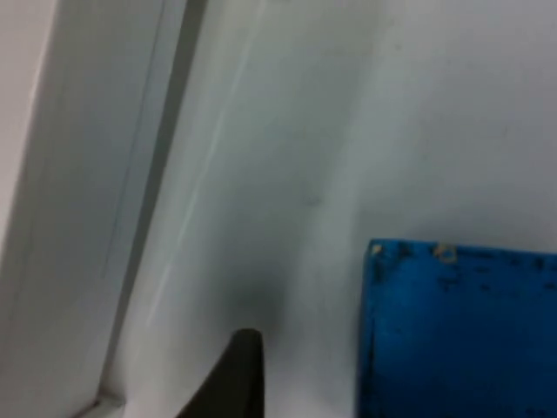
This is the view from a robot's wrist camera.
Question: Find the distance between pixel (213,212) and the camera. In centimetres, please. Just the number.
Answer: 16.8

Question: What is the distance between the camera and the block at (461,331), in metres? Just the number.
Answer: 0.105

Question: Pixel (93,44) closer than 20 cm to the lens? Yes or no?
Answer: yes

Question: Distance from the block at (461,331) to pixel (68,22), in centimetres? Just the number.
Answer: 9.6

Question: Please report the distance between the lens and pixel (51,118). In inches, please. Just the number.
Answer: 4.0

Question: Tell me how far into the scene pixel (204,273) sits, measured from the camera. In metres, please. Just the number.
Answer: 0.165

